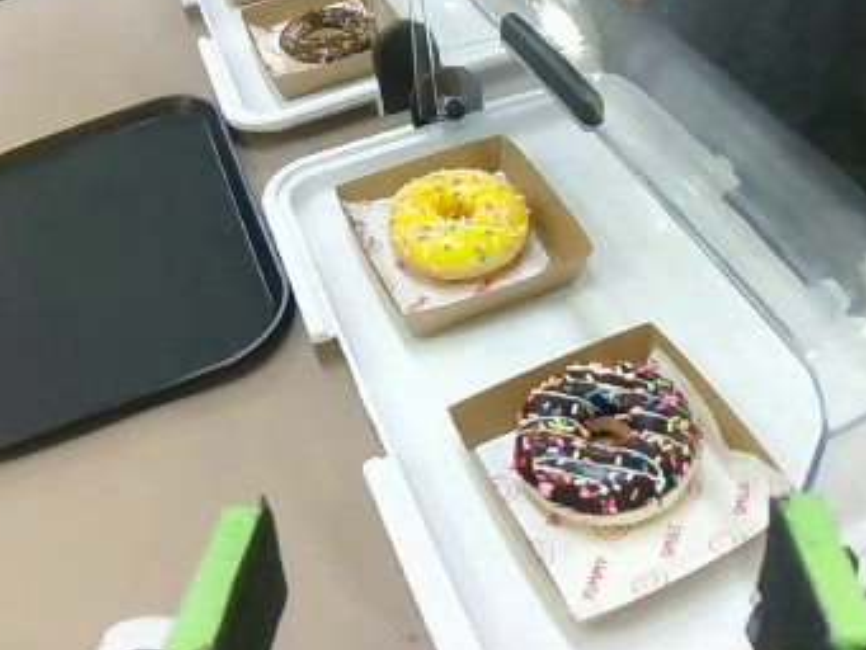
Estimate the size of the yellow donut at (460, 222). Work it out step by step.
Physical size: about 8.8 cm
Edges: (389, 225), (526, 225)
Size in the image = 526 - 389 = 137 px
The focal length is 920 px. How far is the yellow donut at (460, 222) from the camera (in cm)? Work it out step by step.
Distance = focal length * physical size / size in the image = 920 * 8.8 / 137 = 59.1 cm
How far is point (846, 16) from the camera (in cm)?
59.0
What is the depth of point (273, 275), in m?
0.601
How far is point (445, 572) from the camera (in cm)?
42.7
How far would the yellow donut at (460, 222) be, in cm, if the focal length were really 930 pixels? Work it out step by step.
Distance = focal length * physical size / size in the image = 930 * 8.8 / 137 = 59.7 cm
